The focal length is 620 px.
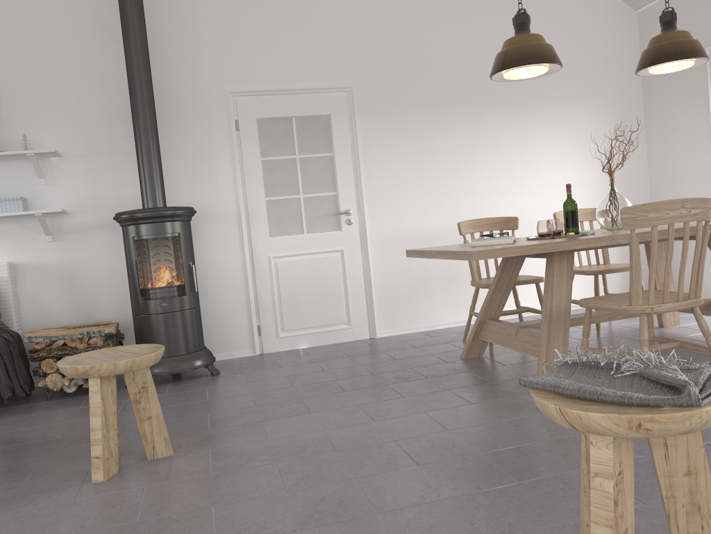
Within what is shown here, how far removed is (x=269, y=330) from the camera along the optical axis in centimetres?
491

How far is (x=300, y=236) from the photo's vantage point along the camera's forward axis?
494 cm

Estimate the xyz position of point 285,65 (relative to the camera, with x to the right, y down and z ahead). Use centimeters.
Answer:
(-56, -159, 487)

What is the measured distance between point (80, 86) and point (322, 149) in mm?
1844

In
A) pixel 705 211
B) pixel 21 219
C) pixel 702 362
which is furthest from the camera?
pixel 21 219

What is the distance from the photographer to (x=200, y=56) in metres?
4.70

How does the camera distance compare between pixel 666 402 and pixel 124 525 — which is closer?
pixel 666 402

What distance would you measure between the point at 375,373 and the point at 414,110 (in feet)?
7.81

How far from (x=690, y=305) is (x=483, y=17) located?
348 centimetres

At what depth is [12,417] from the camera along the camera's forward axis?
12.0ft

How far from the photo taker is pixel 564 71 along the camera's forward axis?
5.47 meters

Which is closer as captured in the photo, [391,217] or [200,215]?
[200,215]

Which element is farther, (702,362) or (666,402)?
(702,362)

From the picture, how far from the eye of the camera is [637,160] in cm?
568

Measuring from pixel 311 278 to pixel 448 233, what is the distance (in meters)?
1.24

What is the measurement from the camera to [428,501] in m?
2.01

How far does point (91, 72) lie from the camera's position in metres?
4.52

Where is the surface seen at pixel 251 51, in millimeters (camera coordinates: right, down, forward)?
(-814, -1674, 4796)

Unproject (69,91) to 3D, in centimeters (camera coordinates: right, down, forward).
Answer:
(-209, -128, 449)

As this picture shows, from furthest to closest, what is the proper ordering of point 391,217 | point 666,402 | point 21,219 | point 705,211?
point 391,217
point 21,219
point 705,211
point 666,402

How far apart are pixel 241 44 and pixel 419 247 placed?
2.15 metres

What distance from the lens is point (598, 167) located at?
558 centimetres

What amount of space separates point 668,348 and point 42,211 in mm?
3931
